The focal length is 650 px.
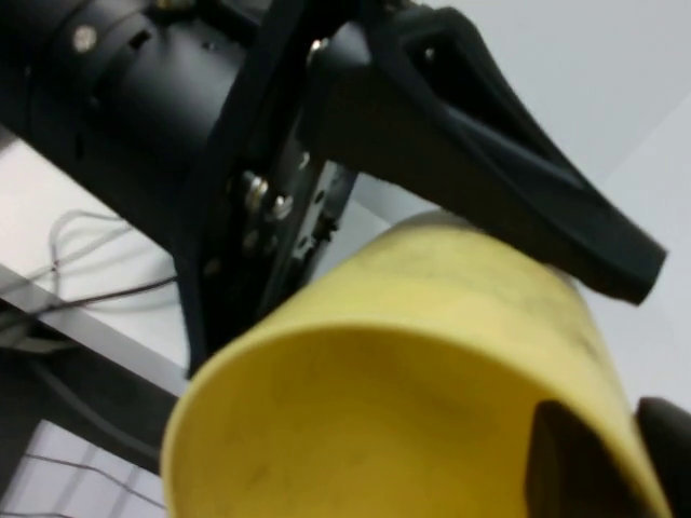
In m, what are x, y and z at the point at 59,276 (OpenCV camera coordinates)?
(-0.251, 0.009, 0.594)

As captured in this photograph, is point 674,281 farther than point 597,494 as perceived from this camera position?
Yes

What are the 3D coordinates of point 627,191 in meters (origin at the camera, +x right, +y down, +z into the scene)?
(0.375, -0.098, 0.851)

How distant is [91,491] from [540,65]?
0.680 m

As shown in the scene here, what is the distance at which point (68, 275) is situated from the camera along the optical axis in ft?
1.960

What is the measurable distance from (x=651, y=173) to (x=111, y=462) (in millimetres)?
706

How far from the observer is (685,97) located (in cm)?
77.5

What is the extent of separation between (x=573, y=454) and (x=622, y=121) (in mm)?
814

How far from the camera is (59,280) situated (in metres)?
0.591

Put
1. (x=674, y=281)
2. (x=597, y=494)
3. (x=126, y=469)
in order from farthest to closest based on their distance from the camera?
(x=674, y=281) > (x=126, y=469) > (x=597, y=494)

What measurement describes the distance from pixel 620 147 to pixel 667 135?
0.054 meters

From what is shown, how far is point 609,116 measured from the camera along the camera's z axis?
81.2 centimetres

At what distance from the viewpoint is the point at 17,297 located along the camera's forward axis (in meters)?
0.589

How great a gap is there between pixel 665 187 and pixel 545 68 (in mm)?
215

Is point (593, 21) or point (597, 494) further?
point (593, 21)

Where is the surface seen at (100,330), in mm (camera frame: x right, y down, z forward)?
(-209, 56, 581)

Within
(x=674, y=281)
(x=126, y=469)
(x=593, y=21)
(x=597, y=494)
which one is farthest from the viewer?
(x=674, y=281)

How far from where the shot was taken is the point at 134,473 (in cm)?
54.3

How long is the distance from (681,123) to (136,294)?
0.657 meters

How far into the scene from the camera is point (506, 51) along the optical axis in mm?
818

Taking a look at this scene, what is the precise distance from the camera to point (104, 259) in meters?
0.634

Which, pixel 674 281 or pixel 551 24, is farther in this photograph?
pixel 674 281

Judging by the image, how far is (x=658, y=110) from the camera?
0.791 meters
